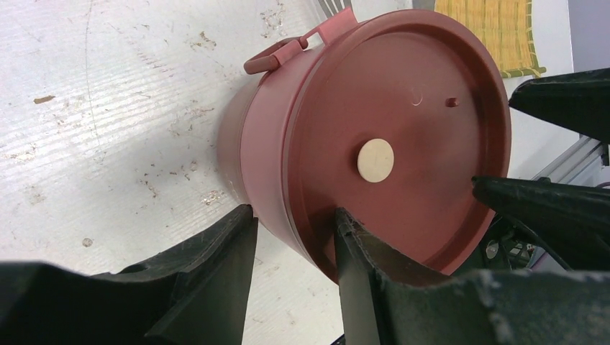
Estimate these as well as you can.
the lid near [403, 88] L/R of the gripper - right
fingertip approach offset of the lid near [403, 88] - 52 millimetres
